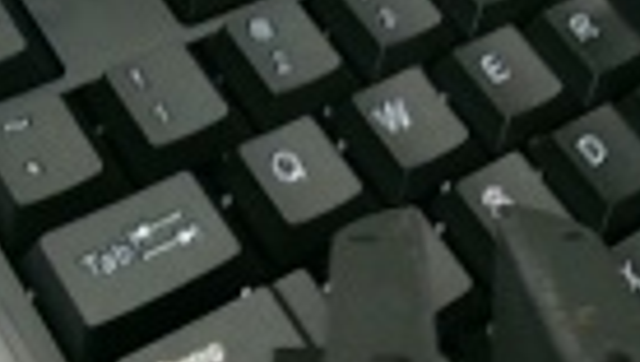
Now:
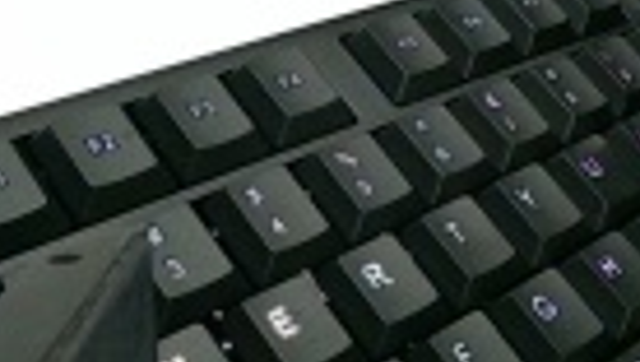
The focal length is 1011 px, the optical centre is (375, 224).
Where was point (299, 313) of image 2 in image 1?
[509, 60]
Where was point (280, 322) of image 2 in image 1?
[492, 68]
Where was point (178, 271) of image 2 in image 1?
[390, 20]
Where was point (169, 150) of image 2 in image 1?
out of view
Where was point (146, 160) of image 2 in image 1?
out of view
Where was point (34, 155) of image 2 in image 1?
out of view
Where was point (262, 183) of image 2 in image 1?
out of view
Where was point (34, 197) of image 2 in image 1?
out of view
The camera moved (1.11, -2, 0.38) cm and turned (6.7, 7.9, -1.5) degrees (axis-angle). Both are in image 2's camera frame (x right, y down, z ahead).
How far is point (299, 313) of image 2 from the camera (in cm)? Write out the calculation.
Match in image 1: (509, 60)
Lens distortion: small
Without the rotation = (509, 60) rotated by (-6.7, -7.9, 1.5) degrees = (371, 182)
Parallax in y = 182 - 313 = -131 px
Pixels from centre = 182 - 224 = -42 px
Depth = (focal length * move down - pixels from centre * move ahead) / parallax = (1011 * (-2) - (-42) * 0.38) / (-131) = (-2022 - (-15.96)) / (-131) = -2006.04 / (-131) = 15.3 cm
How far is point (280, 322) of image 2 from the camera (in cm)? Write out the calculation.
Match in image 1: (492, 68)
Lens distortion: small
Without the rotation = (492, 68) rotated by (-6.7, -7.9, 1.5) degrees = (354, 189)
Parallax in y = 189 - 322 = -133 px
Pixels from centre = 189 - 224 = -35 px
Depth = (focal length * move down - pixels from centre * move ahead) / parallax = (1011 * (-2) - (-35) * 0.38) / (-133) = (-2022 - (-13.3)) / (-133) = -2008.7 / (-133) = 15.1 cm
